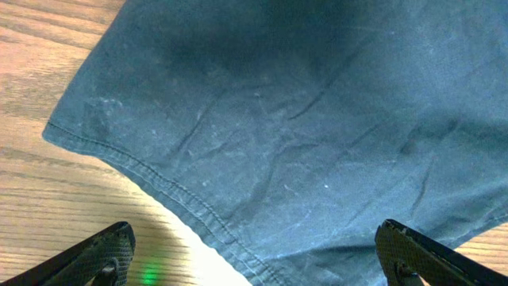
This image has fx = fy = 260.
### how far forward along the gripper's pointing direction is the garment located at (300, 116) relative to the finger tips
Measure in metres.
0.099 m

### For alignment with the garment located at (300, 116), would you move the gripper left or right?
right

